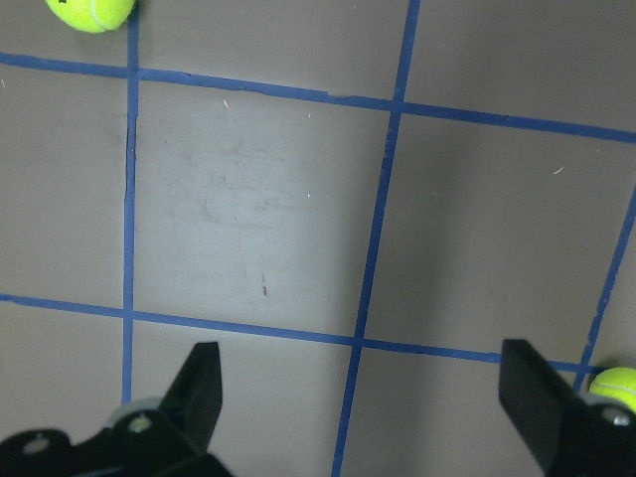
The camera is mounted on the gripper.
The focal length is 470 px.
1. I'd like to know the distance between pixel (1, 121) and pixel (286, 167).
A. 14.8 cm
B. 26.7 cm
B
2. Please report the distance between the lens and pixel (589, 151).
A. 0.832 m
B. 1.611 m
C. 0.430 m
C
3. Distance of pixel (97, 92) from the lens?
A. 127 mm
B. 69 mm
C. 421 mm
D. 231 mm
C
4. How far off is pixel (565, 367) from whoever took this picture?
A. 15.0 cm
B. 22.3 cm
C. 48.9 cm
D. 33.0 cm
C
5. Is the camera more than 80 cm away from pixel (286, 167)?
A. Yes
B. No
B
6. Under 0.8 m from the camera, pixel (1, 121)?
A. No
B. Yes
B
